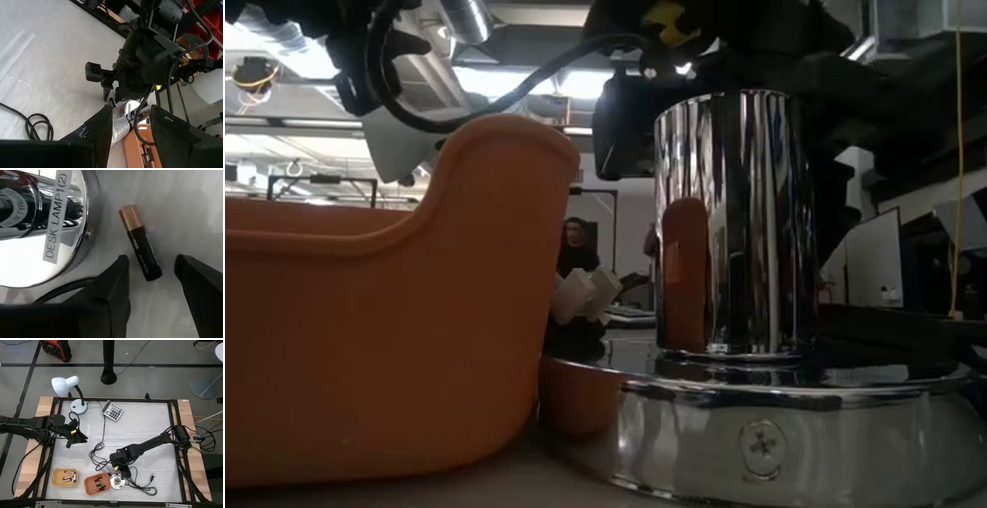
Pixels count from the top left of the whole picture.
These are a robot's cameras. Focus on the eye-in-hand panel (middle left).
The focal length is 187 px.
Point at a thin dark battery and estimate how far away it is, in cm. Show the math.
Pixel: (141, 251)
Endpoints: (126, 206), (154, 279)
Apparent size = √((154 − 126)² + (279 − 206)²) = 78 px
Actual size ≈ 4.5 cm
Distance from the camera = focal length × actual size / apparent size = 187 × 4.5 / 78 = 10.8 cm
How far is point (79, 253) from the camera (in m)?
0.106
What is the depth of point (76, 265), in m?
0.116
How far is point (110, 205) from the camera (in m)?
0.112
